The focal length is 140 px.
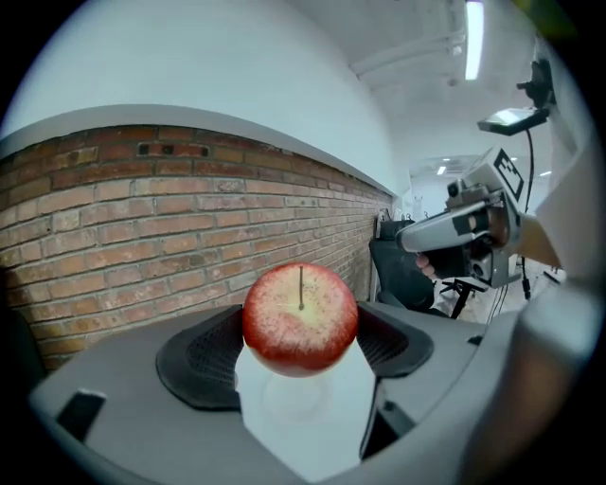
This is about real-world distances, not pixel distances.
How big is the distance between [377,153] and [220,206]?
153.6 centimetres

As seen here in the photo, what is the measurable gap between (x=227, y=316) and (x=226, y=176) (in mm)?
484

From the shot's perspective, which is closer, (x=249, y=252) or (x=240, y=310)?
(x=240, y=310)

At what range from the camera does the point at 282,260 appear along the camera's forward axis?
2.001 ft

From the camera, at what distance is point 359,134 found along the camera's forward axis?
901 millimetres

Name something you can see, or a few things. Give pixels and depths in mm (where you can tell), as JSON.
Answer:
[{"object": "faint round white plate", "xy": [322, 403]}, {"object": "apple", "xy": [301, 317], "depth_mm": 62}]

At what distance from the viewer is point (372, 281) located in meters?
1.522

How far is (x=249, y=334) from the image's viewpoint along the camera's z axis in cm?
6.4

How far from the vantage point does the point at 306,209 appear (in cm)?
70.2

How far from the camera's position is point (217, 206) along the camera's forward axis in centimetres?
40.9

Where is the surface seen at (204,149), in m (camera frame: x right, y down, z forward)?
(-0.309, -0.285, 0.353)

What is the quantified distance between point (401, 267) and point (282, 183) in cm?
96.3

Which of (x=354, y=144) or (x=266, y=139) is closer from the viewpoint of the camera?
(x=266, y=139)

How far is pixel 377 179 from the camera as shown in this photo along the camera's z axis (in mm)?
1195

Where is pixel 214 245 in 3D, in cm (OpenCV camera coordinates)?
(-27.7, 2.0, 40.9)

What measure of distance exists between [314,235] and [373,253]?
0.508 m

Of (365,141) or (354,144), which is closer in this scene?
(354,144)

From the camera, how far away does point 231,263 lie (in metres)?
0.451
